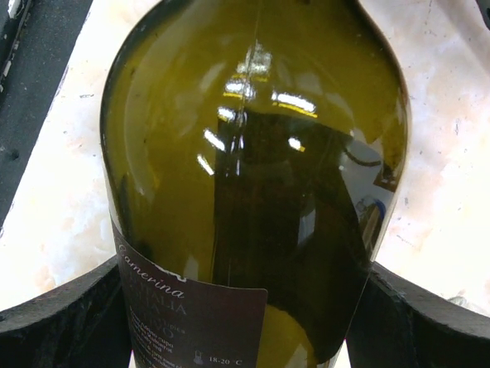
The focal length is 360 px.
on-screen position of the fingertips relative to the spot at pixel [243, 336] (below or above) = Above.
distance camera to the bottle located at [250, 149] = 6cm.
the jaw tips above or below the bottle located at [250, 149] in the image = Below.
